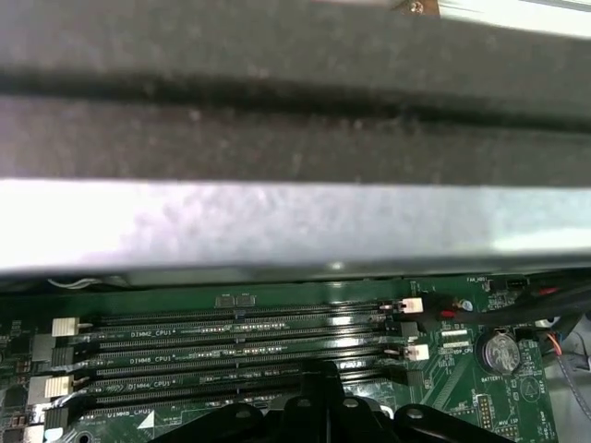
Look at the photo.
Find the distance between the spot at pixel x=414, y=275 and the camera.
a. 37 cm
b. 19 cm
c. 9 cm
b
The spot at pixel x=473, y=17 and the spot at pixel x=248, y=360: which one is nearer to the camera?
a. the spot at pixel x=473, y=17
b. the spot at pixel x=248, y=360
b
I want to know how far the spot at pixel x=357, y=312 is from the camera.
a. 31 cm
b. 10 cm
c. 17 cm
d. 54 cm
c
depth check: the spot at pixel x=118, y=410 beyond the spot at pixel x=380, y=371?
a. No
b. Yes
a
